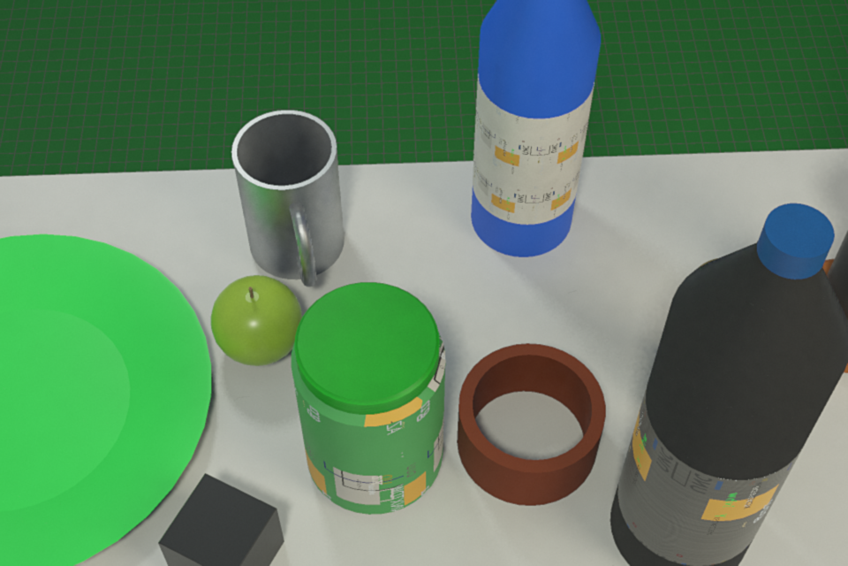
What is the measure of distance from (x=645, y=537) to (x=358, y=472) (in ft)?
0.574

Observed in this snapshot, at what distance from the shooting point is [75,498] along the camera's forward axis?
80.1 centimetres

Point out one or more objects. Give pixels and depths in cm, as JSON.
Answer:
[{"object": "jar", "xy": [370, 396], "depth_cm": 68.7}]

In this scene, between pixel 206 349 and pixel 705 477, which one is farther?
pixel 206 349

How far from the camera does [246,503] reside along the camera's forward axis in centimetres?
75.1

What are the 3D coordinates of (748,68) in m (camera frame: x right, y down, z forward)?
(0.489, -0.323, 1.882)

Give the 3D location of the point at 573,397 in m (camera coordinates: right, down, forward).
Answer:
(0.099, 0.076, 0.829)

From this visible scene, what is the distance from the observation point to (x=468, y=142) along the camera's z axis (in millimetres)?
1798

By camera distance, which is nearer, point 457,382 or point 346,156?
point 457,382

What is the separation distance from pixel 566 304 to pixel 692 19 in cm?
117.3

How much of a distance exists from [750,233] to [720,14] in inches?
43.62

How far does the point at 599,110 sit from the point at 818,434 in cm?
105.8

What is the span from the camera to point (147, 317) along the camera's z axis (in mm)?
875

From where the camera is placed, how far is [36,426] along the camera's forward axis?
0.834 metres

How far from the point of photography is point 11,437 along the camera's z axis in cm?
82.9

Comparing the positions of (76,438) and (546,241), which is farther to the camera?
(546,241)

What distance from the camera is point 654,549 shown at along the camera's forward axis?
29.21 inches

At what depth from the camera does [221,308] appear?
0.832 meters
